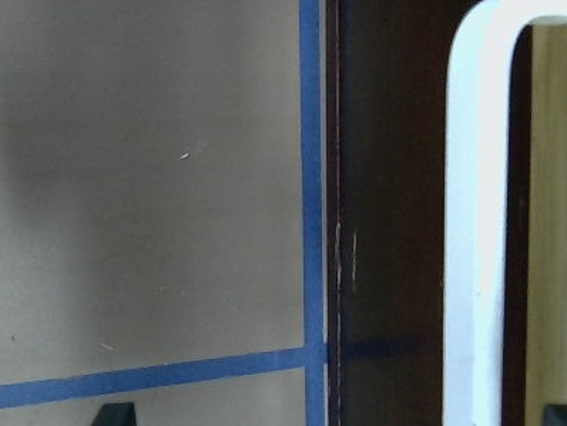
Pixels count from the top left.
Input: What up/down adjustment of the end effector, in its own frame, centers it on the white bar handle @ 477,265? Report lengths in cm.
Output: up by 2.7 cm
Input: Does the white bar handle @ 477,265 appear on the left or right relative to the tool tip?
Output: right
